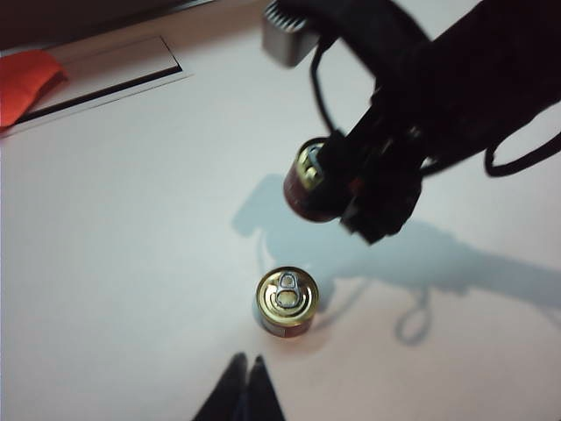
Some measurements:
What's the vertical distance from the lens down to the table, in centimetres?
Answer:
36.3
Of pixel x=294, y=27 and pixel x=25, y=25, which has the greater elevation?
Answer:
pixel x=294, y=27
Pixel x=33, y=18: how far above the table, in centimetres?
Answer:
5.3
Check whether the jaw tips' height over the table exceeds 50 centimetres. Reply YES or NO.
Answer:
NO.
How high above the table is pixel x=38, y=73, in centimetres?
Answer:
2.3
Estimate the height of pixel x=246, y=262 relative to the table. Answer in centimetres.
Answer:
0.0
